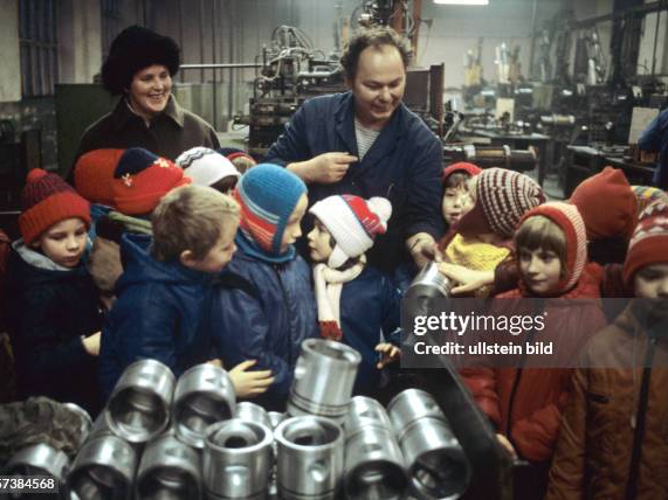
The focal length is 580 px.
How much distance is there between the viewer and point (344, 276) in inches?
56.6

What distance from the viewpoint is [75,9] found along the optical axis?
16.2 ft

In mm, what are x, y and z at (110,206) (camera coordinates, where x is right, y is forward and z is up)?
(-600, 1556, 118)

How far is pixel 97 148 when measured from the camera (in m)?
1.86

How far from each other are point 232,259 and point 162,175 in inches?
12.0

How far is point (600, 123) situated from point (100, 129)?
633 centimetres

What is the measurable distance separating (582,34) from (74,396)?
10.8 meters

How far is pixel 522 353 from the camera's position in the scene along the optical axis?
127 centimetres

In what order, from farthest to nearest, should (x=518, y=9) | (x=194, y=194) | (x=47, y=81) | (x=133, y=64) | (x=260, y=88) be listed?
(x=518, y=9)
(x=47, y=81)
(x=260, y=88)
(x=133, y=64)
(x=194, y=194)

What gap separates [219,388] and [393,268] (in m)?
0.85

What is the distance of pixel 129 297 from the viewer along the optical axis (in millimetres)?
1144

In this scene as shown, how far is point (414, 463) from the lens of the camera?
1020 mm

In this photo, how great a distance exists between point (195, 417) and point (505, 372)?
2.26 ft

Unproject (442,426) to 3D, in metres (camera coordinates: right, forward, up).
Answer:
(0.20, 1.06, -0.33)

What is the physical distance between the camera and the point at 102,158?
1.63m

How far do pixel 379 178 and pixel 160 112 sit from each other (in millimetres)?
770

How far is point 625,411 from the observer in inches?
46.5

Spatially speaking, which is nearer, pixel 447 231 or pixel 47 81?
pixel 447 231

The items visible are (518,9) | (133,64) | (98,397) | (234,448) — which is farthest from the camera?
(518,9)

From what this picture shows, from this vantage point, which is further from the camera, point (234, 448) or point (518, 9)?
point (518, 9)

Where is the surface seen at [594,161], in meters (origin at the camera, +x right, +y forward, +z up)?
(2.29, 5.07, 0.78)

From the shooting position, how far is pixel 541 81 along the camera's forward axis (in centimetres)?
1024

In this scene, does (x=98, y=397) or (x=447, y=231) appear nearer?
(x=98, y=397)
